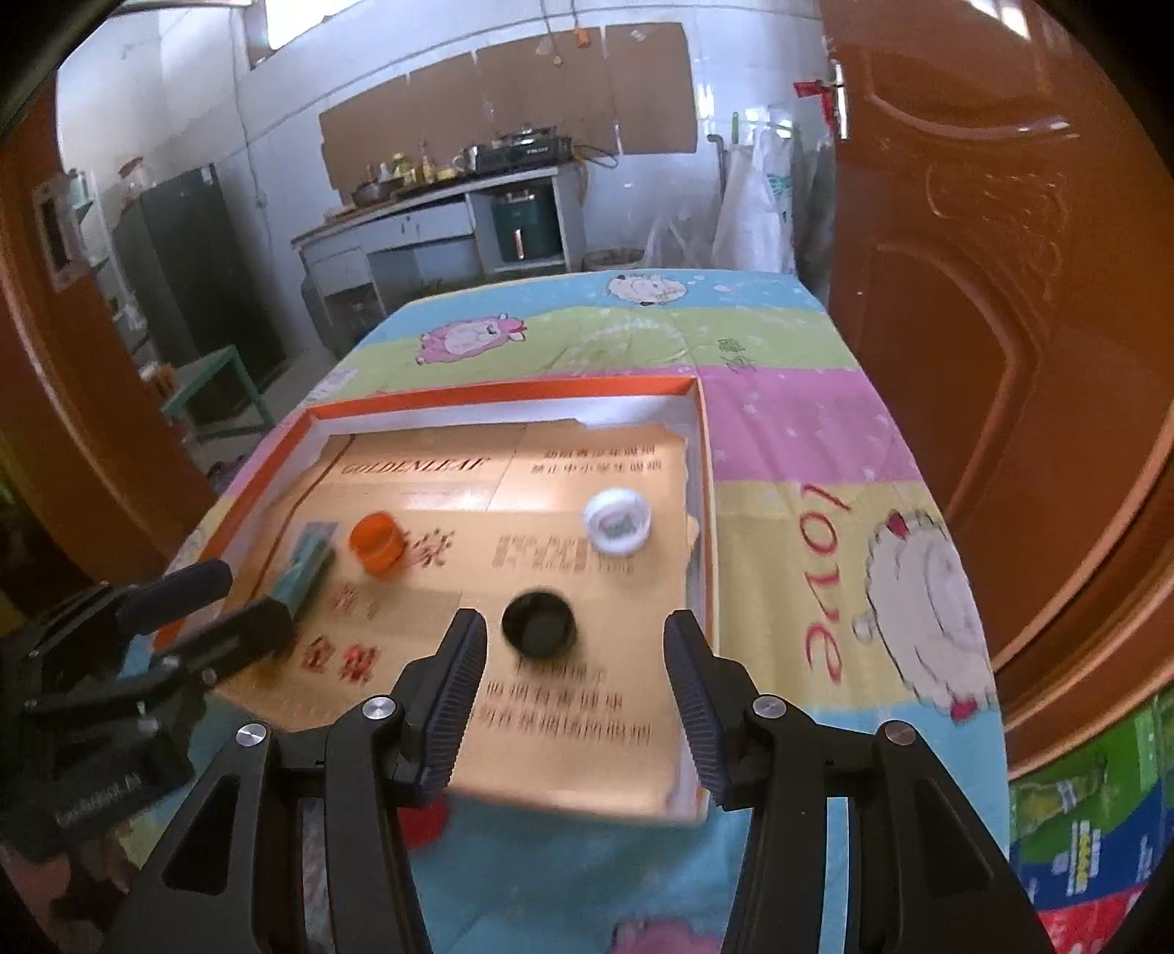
From the image, the width of the small black round cap at 540,621 is estimated at 3.0 cm.
In camera coordinates, the cartoon-print cloth at 850,614 has a depth of 17.2 cm.
The direct distance between the small black round cap at 540,621 and the cartoon-print cloth at 850,614 works out to 13.7 cm.
Relative to the camera, the small black round cap at 540,621 sits at a depth of 17.9 cm.
